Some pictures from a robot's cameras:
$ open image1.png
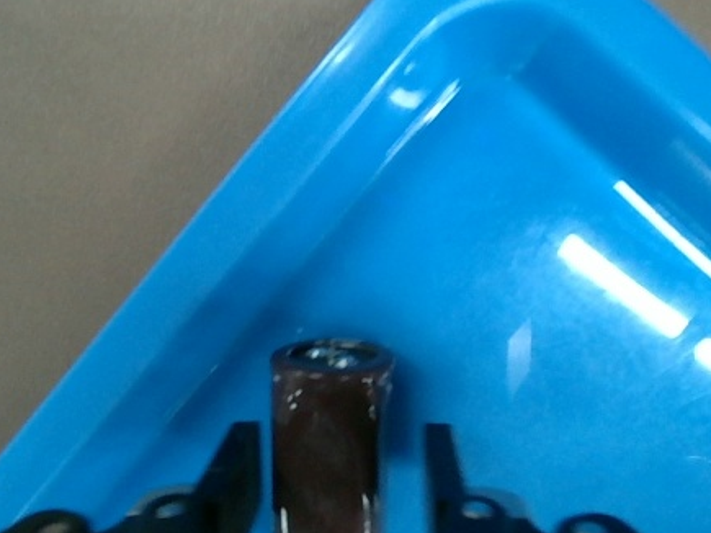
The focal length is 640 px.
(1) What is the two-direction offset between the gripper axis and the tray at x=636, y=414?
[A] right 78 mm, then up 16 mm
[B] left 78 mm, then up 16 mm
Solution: A
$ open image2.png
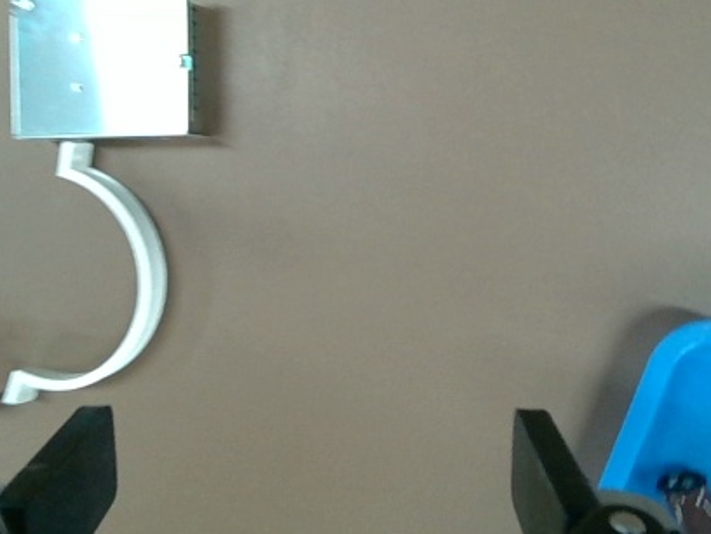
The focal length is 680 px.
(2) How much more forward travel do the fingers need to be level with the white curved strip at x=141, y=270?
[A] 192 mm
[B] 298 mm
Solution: B
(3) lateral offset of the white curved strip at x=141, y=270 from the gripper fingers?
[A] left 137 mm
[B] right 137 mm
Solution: A
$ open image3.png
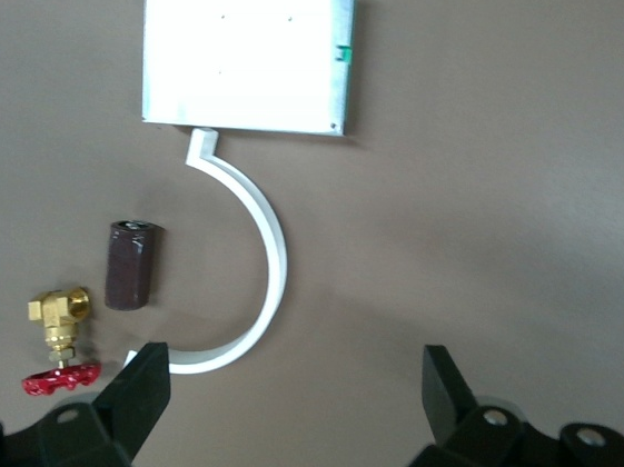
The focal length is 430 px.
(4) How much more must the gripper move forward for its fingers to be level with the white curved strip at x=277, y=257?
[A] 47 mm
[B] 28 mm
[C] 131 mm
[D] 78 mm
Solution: C
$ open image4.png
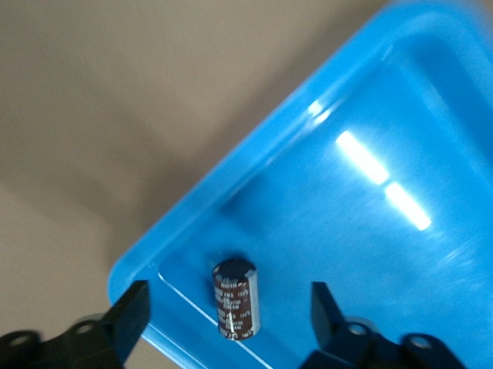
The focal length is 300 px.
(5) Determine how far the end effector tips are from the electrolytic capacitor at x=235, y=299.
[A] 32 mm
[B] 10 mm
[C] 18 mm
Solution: A
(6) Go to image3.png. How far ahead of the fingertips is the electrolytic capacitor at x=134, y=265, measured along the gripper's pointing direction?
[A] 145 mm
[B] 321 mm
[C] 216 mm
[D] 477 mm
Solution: A
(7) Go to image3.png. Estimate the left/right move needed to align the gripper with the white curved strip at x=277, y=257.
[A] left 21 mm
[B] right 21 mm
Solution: A
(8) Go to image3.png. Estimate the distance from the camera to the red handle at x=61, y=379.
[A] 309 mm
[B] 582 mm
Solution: A
